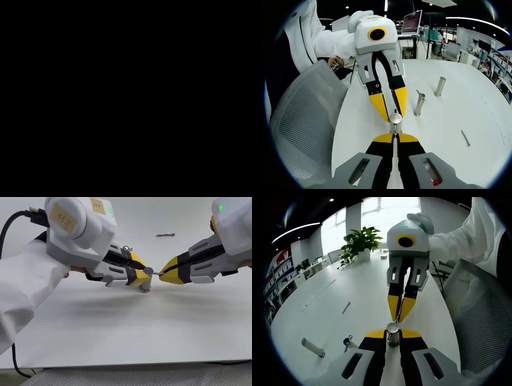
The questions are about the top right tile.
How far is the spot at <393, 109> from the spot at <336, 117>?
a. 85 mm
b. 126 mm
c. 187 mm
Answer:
c
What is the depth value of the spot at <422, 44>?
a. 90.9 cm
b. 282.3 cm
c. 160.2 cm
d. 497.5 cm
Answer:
c
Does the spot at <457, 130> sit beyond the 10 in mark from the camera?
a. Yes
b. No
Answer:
b
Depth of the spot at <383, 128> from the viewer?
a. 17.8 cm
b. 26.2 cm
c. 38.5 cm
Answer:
a
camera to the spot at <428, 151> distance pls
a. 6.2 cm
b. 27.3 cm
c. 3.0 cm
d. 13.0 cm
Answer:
d
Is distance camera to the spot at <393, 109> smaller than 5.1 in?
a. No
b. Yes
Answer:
a
